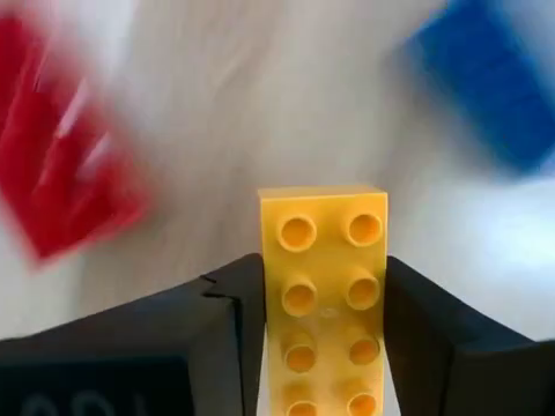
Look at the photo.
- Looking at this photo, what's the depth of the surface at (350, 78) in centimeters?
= 12.8
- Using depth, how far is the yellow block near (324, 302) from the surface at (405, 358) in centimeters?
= 2.7
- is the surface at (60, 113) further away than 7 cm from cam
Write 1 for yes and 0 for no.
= 1
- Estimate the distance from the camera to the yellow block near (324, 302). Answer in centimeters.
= 9.3
